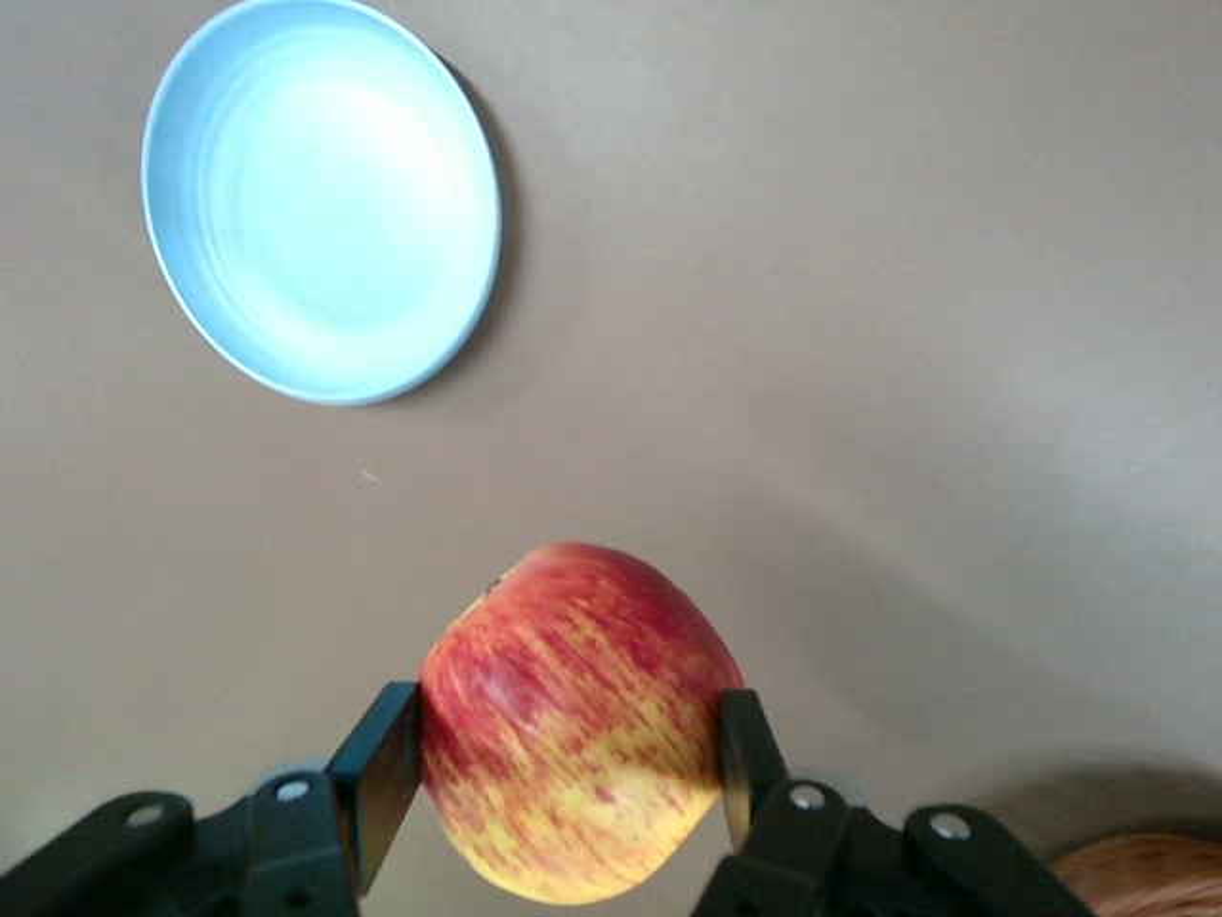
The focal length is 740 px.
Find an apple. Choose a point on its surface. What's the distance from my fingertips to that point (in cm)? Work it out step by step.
Where the fingertips would meet: pixel (570, 746), depth ≈ 16.4 cm
Apple: pixel (575, 747), depth ≈ 13.3 cm
Ahead = object depth − fingertip depth = 13.3 − 16.4 = -3.1 cm
Right of the fingertips ≈ 0.3 cm
Down from the fingertips ≈ -1.2 cm
Straight-line distance = √(ahead² + right² + down²) = √((-3.1)² + 0.3² + (-1.2)²) = 3.3 cm
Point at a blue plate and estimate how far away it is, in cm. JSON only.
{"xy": [321, 197], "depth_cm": 39.4}
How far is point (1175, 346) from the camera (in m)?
0.35
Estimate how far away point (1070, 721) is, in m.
0.41
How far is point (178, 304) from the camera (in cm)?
43.4
